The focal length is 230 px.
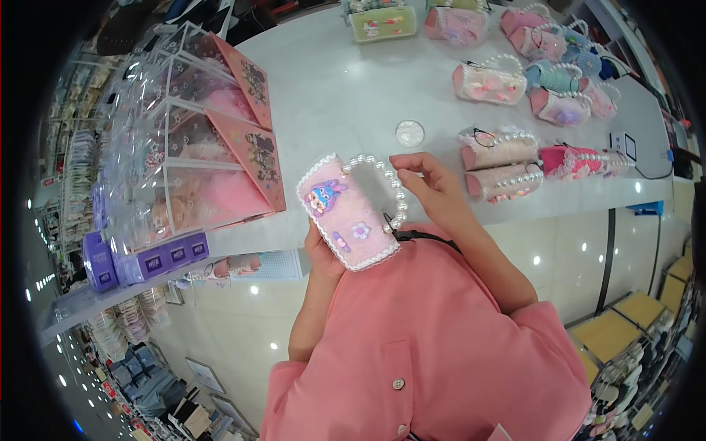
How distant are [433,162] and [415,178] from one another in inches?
1.32

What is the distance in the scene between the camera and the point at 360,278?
34.1 centimetres

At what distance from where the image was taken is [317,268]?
0.372 metres

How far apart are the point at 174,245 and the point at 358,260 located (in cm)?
50.4

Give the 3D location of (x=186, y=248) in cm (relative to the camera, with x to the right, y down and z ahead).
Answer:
(-49.0, 3.6, 47.0)

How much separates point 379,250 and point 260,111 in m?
0.435

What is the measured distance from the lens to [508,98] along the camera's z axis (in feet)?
1.145

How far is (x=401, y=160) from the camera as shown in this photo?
296 millimetres

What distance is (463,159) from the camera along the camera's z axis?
17.10 inches

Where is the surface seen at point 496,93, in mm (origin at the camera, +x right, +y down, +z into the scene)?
(277, -302, 348)

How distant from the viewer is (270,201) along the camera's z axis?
1.443ft

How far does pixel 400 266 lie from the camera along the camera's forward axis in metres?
0.314

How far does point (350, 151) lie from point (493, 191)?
0.307 metres

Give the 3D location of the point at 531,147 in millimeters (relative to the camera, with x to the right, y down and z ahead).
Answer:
(319, -171, 324)

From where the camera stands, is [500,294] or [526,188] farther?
[526,188]

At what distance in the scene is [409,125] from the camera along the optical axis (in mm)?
443

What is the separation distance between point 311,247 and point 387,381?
235 mm

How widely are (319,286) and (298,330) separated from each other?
0.353 feet

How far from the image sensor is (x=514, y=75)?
0.293 m
